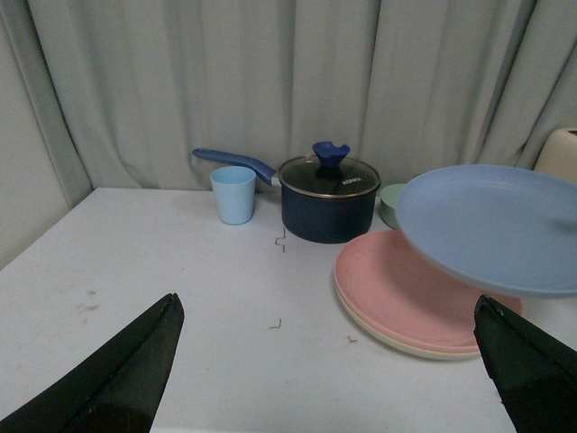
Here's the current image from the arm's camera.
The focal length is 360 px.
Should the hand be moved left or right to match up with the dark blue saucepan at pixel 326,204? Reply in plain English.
To center on the dark blue saucepan at pixel 326,204, the arm must translate right.
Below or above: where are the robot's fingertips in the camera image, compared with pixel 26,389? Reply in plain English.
The robot's fingertips appear above pixel 26,389 in the camera image.
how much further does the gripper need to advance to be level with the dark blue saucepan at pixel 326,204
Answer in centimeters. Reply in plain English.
The forward distance from the fingertips along the gripper's pointing direction to the dark blue saucepan at pixel 326,204 is 40.0 centimetres.
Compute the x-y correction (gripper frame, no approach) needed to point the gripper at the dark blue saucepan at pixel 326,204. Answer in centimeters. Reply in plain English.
The alignment correction needed for the dark blue saucepan at pixel 326,204 in the gripper's own frame is 4.9 centimetres to the right and 17.6 centimetres down.
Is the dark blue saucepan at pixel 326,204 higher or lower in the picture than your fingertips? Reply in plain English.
In the picture, the dark blue saucepan at pixel 326,204 appears higher than the fingertips.
